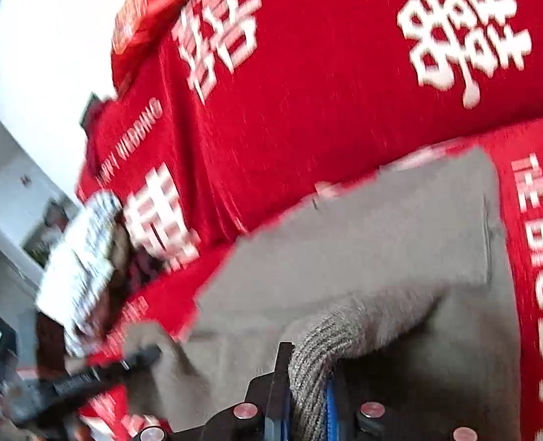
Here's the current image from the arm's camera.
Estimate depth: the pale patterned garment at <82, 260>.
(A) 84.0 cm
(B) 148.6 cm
(A) 84.0 cm
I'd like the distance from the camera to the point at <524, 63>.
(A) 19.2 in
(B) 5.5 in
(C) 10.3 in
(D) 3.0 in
(C) 10.3 in
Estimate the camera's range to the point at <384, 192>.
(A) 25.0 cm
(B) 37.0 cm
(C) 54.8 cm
(B) 37.0 cm
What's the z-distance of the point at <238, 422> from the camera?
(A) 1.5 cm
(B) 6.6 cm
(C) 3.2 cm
(B) 6.6 cm
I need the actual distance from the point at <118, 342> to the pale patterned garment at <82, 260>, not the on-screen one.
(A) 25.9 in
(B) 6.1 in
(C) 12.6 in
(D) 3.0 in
(C) 12.6 in
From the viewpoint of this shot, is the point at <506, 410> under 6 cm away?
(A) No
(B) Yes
(A) No
